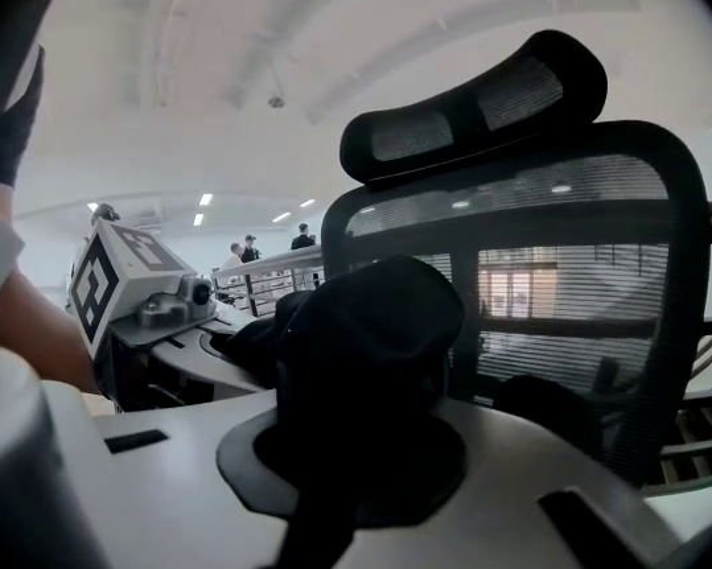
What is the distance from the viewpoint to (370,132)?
0.27m

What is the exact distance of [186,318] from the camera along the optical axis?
13.4 cm

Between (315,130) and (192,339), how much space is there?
4.35m

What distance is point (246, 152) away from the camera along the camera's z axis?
9.379 feet

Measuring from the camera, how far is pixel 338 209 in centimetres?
34.7

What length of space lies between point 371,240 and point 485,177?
0.599 feet

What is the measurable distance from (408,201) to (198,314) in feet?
0.94

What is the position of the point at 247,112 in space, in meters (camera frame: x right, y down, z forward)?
(-1.711, -2.721, 2.313)

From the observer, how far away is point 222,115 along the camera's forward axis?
6.993ft

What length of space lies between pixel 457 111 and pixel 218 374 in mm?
394

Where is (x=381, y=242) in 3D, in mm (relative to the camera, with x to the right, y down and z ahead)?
(39, -65, 301)

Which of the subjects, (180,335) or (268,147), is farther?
(268,147)

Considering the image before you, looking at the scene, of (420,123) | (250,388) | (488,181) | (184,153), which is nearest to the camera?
(250,388)

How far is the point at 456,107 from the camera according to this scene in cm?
21.2

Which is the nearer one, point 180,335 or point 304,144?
point 180,335

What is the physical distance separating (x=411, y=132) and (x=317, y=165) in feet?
14.40

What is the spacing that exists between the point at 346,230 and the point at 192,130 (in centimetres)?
375.4

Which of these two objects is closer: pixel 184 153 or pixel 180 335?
pixel 180 335

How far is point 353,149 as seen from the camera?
0.28 meters

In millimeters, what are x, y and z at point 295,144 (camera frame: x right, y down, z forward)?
(-1157, -2681, 3248)

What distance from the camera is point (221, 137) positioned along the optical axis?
241.3 cm

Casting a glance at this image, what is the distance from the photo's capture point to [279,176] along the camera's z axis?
141.05 inches

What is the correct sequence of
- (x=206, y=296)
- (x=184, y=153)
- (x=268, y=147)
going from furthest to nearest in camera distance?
(x=268, y=147) > (x=184, y=153) > (x=206, y=296)
